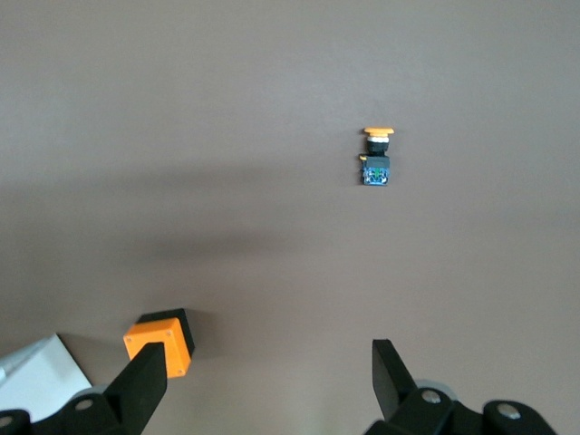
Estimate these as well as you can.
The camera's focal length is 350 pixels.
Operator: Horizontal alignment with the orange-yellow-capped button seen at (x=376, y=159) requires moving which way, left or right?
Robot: To reach the orange-yellow-capped button seen at (x=376, y=159), the hand has to go right.
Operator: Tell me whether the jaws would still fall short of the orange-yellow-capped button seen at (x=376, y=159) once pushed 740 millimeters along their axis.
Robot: no
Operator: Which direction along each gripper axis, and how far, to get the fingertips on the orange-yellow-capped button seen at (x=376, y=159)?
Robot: The TCP reaches the orange-yellow-capped button seen at (x=376, y=159) after a tool-frame translation of 127 millimeters to the right, 104 millimeters up and 319 millimeters forward.
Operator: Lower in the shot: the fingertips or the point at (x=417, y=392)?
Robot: In the shot, the point at (x=417, y=392) appears lower than the fingertips.
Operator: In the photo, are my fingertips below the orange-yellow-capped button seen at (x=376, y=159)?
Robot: Yes.
